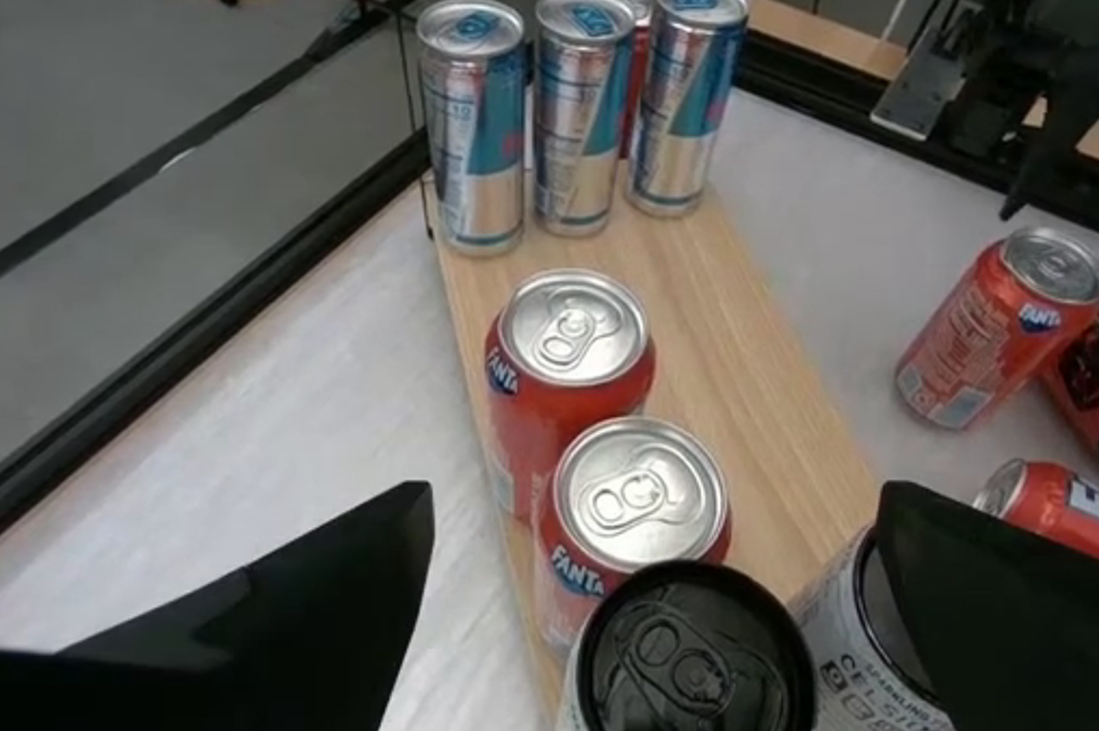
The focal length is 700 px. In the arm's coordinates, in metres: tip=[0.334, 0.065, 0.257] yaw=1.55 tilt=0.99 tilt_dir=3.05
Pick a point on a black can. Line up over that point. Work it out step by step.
Black can: at (689, 652)
Spot straight below the gripper: (603, 634)
Error right in the image ≈ 0.020 m
Error up in the image ≈ -0.004 m
Image right, in the arm's axes = (cos(yaw), sin(yaw)) = (cos(1.55), sin(1.55)) = (0.021, 1.000)
Image up, in the arm's axes = (-sin(yaw), cos(yaw)) = (-1.000, 0.021)
Move = error right * image right + error up * image up = 0.020 * (0.021, 1.000) + (-0.004) * (-1.000, 0.021) = (0.004, 0.020) m
Goal = tip + move = (0.334, 0.065) + (0.004, 0.020) = (0.338, 0.085) m
Length of the move = sqrt(0.004^2 + 0.020^2) = 0.02040 m
Lined up to begin with (within 0.02 m)? 0.02040 >= 0.02, so no
